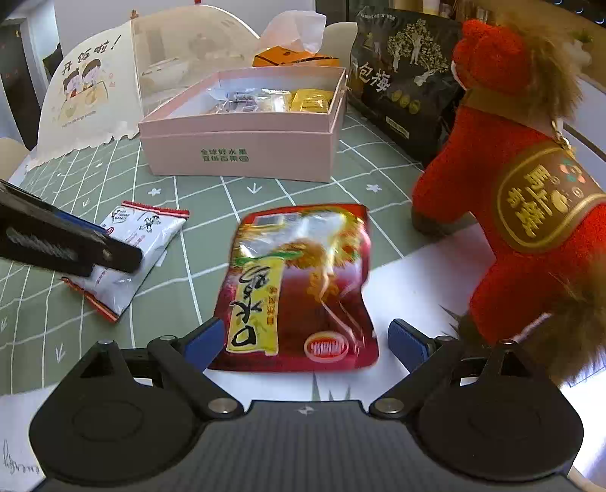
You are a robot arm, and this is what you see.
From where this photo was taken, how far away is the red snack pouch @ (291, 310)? 14.9 cm
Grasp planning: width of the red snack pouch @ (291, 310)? 8.5 cm
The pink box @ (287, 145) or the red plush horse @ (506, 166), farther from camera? The pink box
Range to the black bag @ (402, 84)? 25.7 cm
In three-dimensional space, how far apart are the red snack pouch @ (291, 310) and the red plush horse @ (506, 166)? 14.5 cm
